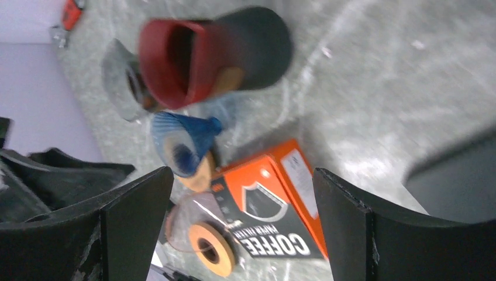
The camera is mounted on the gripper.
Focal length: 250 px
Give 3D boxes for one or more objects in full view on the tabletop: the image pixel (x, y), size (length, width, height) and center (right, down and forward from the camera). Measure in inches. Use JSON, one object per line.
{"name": "red and black container", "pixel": [182, 63], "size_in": [3.0, 2.9, 5.1], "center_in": [-0.9, -3.3, 9.6]}

